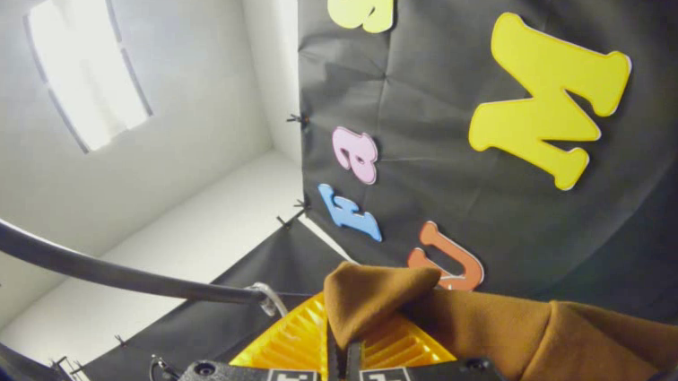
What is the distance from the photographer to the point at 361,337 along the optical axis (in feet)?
0.340

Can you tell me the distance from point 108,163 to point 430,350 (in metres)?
2.148

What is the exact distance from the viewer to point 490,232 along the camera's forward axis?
2.246 ft

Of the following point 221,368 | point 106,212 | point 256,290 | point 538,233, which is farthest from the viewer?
point 106,212

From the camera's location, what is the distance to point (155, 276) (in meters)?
0.153

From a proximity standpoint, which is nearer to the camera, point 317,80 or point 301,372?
point 301,372

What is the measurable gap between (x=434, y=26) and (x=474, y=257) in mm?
713

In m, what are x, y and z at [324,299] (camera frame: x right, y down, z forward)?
(-0.007, 0.060, 0.130)

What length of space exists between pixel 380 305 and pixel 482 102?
1.886ft

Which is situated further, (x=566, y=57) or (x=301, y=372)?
(x=566, y=57)

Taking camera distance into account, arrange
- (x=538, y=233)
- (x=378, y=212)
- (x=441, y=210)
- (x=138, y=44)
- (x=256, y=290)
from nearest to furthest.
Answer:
(x=256, y=290), (x=538, y=233), (x=441, y=210), (x=378, y=212), (x=138, y=44)

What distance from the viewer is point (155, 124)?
5.434 feet

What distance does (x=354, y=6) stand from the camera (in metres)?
0.659

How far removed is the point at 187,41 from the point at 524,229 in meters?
2.138

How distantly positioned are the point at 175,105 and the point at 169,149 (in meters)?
0.370

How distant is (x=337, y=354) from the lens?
95 mm

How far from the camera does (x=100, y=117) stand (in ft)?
4.224

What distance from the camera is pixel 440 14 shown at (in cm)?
50.0

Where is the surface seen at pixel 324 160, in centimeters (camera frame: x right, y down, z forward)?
(-5.6, -12.7, 108.6)

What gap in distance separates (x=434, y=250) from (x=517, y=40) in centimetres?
72.0

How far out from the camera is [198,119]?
1.897 m

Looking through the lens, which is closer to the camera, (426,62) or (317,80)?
(426,62)

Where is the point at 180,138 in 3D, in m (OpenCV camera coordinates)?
(-1.166, -0.417, 1.860)
